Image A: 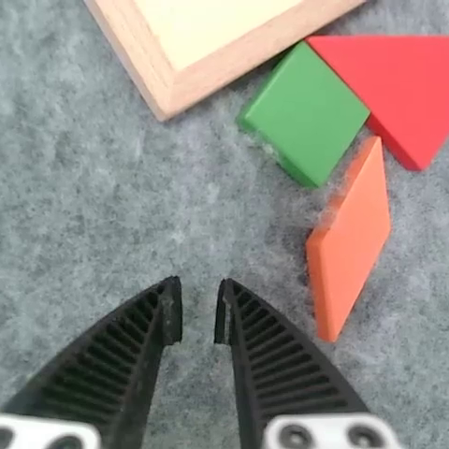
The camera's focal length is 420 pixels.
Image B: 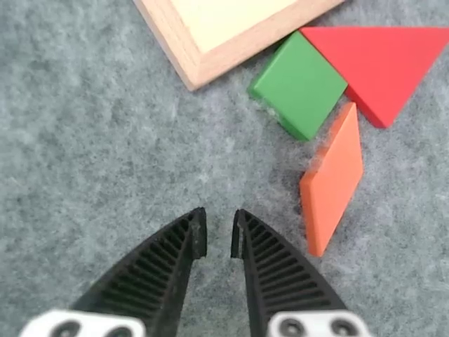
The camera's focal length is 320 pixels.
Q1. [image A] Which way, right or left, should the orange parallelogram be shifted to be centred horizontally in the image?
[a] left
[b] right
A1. a

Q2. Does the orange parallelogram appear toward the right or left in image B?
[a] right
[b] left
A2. a

